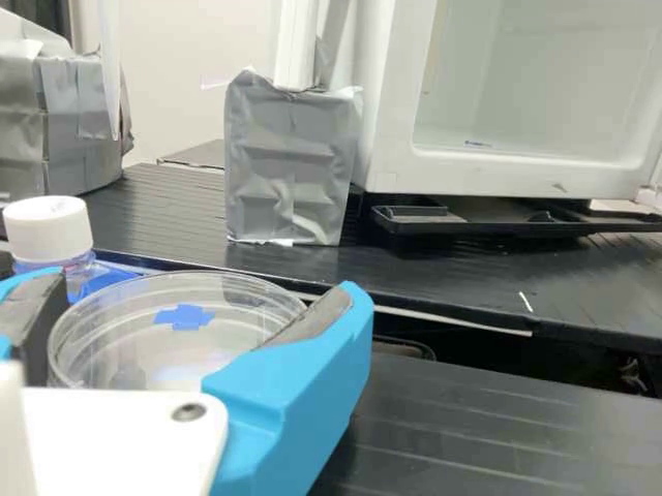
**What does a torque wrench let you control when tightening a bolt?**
The tightening torque

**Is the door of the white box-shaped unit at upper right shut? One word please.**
No

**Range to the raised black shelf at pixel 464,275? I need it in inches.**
12.7 inches.

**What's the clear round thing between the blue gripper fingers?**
It's a clear plastic petri dish with a blue cross marked on it.

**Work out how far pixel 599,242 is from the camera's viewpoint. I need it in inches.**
16.9 inches.

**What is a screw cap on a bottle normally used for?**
Sealing the contents in

